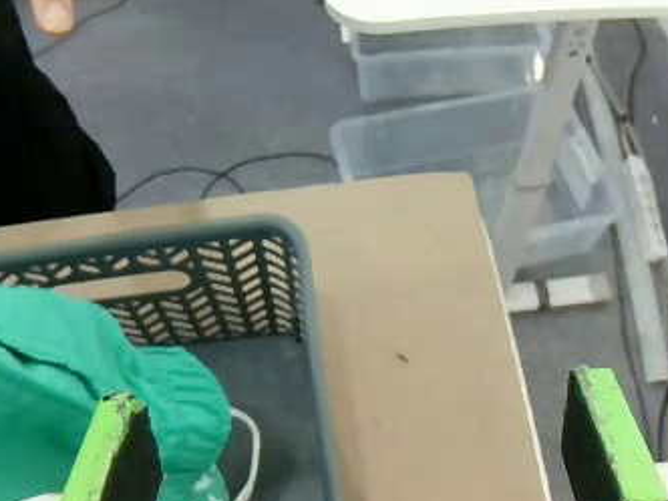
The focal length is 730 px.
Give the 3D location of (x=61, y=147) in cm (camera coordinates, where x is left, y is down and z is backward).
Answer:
(33.7, -12.5, -85.6)

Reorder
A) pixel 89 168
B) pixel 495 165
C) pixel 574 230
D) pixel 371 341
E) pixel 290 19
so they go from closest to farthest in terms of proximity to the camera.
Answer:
pixel 371 341 < pixel 89 168 < pixel 574 230 < pixel 495 165 < pixel 290 19

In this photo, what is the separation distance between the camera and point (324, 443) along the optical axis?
31.6cm

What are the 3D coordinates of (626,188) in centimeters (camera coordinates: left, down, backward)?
(-66.5, -14.2, -157.4)

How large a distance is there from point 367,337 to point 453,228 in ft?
0.336

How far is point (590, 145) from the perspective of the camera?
152.8 cm

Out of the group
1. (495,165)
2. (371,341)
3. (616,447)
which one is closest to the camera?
(616,447)

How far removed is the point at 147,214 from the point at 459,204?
22.8cm

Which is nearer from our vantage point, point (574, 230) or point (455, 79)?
point (574, 230)

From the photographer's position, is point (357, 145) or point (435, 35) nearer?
point (357, 145)

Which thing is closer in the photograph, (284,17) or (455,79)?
(455,79)

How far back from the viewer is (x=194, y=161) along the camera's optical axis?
5.567 feet

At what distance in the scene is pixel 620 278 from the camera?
149.2 centimetres

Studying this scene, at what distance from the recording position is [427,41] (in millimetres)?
1773

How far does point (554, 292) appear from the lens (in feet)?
4.839

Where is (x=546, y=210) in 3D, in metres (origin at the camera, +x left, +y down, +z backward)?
(-0.455, -0.086, -1.529)

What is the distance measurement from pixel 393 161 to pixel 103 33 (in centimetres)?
96.6

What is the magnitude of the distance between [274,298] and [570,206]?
1.222 m

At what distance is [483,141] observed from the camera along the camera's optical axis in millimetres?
1587

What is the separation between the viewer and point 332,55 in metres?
1.845

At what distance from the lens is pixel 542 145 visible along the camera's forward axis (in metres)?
0.988

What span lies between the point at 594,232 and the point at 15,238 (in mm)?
1178

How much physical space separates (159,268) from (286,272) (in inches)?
2.76
